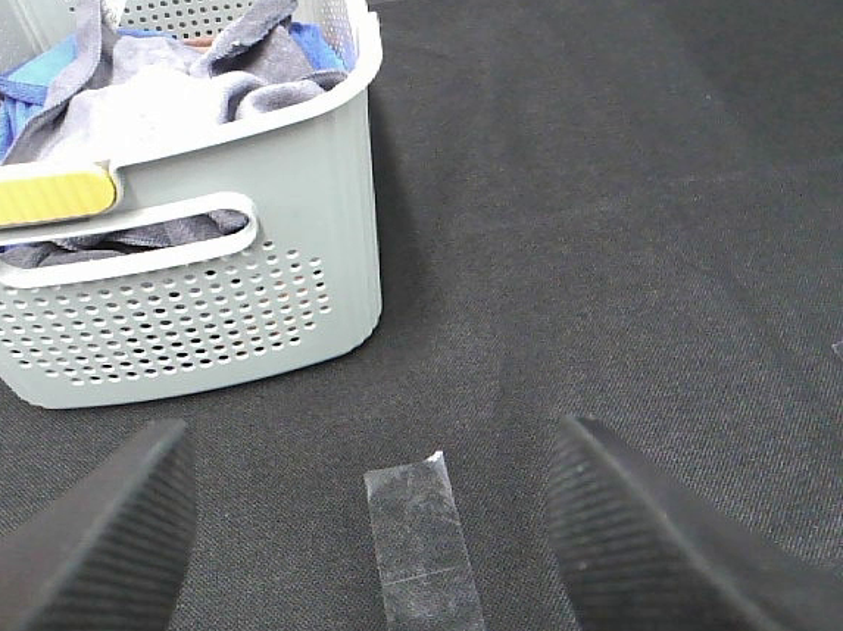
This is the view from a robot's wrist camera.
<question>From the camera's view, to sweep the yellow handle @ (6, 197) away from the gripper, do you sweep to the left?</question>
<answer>Yes.</answer>
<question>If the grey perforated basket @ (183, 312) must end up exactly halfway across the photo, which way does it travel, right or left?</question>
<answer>Right.</answer>
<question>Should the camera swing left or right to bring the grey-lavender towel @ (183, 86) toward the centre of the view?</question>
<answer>Left.</answer>
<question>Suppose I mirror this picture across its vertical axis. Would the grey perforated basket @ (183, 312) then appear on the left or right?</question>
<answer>Right.</answer>
